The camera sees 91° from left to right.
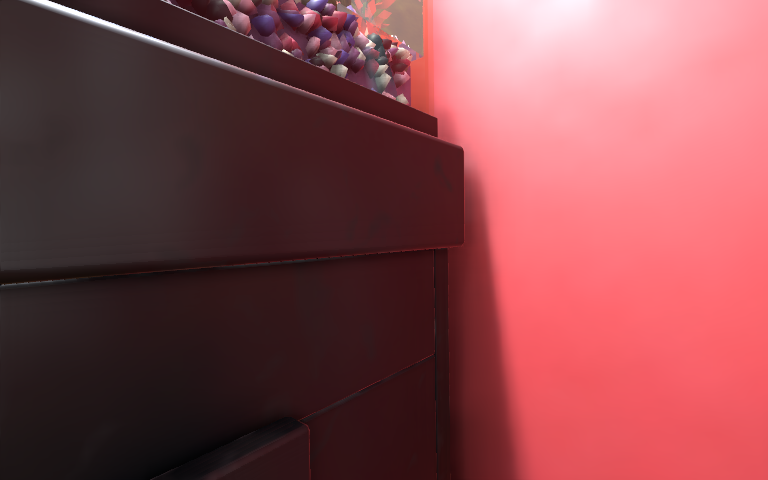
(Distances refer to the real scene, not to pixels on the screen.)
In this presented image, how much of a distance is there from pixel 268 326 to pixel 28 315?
0.252 feet

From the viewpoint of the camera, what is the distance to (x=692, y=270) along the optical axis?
0.22 meters

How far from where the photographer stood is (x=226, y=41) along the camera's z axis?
0.497 ft

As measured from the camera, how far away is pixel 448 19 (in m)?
0.31

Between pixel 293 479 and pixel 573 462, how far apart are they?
0.675 feet

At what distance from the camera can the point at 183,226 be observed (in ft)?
0.41

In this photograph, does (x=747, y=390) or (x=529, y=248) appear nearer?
(x=747, y=390)

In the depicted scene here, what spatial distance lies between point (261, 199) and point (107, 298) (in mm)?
59

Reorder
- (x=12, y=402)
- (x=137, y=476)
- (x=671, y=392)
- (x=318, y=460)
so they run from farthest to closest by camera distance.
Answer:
(x=671, y=392)
(x=318, y=460)
(x=137, y=476)
(x=12, y=402)

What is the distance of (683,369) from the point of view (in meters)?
0.22

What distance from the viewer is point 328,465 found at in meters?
0.19

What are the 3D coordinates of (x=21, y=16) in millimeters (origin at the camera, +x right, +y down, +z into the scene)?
(-90, -56, 94)

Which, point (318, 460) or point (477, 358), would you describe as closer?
point (318, 460)

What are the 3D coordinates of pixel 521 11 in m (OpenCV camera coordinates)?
(0.099, -0.164, 0.272)

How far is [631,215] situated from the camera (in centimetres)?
23.3

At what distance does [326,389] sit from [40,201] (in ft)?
0.45

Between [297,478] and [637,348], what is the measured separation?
0.688 feet

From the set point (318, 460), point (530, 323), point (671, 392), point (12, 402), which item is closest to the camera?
point (12, 402)

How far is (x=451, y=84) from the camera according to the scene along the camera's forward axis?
1.014 feet

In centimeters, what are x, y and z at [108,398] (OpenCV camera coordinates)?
(-8.5, 4.9, 11.7)

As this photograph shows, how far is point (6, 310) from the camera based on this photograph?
9.9 centimetres

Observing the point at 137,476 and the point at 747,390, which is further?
the point at 747,390

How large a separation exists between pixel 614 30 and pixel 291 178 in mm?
225
